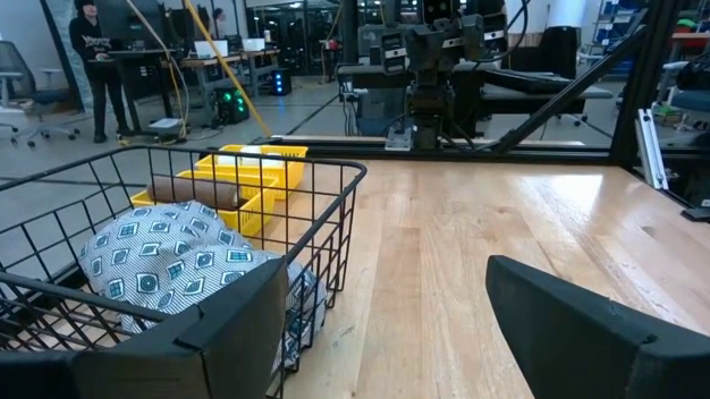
Q1. From the camera's point of view, is point column 432, row 81 or point column 468, row 274 farther away? Tell me briefly.
A1. I think point column 432, row 81.

Q2. What's the camera depth reading for point column 202, row 370? Tell me briefly.
A2. Roughly 5.8cm from the viewpoint.

Q3. How far off is point column 549, row 257 from whoever took this picture? Tell me briefly.
A3. That's 42.5cm.

